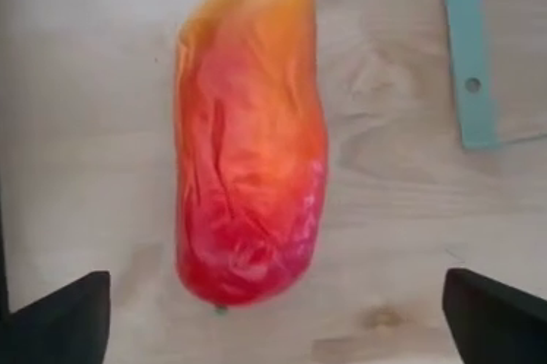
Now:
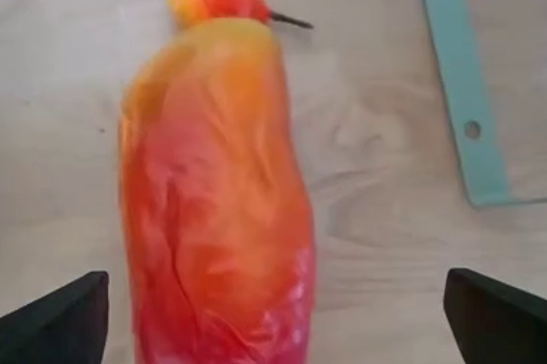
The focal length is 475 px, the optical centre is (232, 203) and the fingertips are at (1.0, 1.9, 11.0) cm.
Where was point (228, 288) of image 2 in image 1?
[257, 188]
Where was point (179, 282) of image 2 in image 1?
[219, 179]
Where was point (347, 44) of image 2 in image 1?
[370, 1]
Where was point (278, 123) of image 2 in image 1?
[307, 60]
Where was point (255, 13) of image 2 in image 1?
out of view
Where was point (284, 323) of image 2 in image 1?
[298, 220]
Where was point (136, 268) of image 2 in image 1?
[185, 166]
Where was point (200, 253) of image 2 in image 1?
[238, 157]
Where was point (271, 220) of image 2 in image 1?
[295, 136]
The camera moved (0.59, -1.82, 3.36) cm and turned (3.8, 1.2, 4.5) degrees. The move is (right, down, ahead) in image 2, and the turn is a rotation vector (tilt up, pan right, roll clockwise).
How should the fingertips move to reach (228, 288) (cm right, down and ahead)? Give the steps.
In image 1: (257, 188)
Lens distortion: small
Without the rotation = (257, 188) rotated by (-3.8, -1.2, -4.5) degrees = (247, 218)
Parallax in y = 218 - 288 = -70 px
Pixels from centre = 218 - 203 = 15 px
Depth = (focal length × move down - pixels from centre × move ahead) / parallax = (475 × (-1.82) - 15 × 3.36) / (-70) = (-864.5 - 50.4) / (-70) = -914.9 / (-70) = 13.1 cm
Right of the camera = (x - centre x) × depth / focal length = (228 - 232) × 13.1 / 475 = -0.1 cm
Down from the camera = (y - centre y) × depth / focal length = (288 - 203) × 13.1 / 475 = 2.3 cm
From the fingertips = (right, down, depth) - fingertips = (-0.1, 2.3, 13.1) - (1.0, 1.9, 11.0) = (-1.1, 0.4, 2.1) cm
If I closed now, would that point be between the fingertips? no
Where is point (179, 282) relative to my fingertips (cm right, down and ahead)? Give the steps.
In image 1: (219, 179)
Lens distortion: small
Without the rotation = (219, 179) rotated by (-3.8, -1.2, -4.5) degrees = (208, 212)
Parallax in y = 212 - 282 = -70 px
Pixels from centre = 212 - 203 = 9 px
Depth = (focal length × move down - pixels from centre × move ahead) / parallax = (475 × (-1.82) - 9 × 3.36) / (-70) = (-864.5 - 30.24) / (-70) = -894.74 / (-70) = 12.8 cm
Right of the camera = (x - centre x) × depth / focal length = (179 - 232) × 12.8 / 475 = -1.4 cm
Down from the camera = (y - centre y) × depth / focal length = (282 - 203) × 12.8 / 475 = 2.1 cm
From the fingertips = (right, down, depth) - fingertips = (-1.4, 2.1, 12.8) - (1.0, 1.9, 11.0) = (-2.4, 0.2, 1.8) cm
If I closed now, would that point be between the fingertips? no
